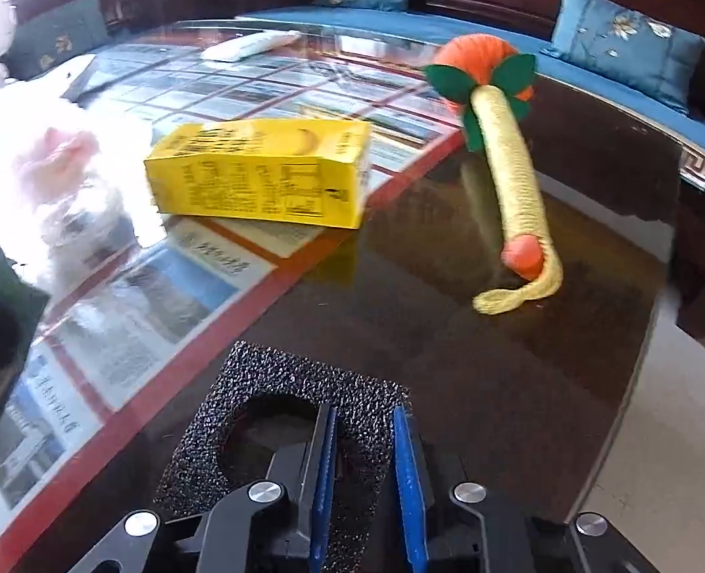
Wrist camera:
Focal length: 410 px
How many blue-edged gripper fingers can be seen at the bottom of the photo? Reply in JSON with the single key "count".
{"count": 2}
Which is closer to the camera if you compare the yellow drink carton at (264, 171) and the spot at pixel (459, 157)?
The yellow drink carton at (264, 171) sits closer.
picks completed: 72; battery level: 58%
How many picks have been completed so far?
72 picks
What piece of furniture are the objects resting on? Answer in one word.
Table
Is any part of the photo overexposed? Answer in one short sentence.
Yes, the left side is washed out by bright light.
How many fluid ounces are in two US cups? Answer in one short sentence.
Two US cups hold 16 US fluid ounces.
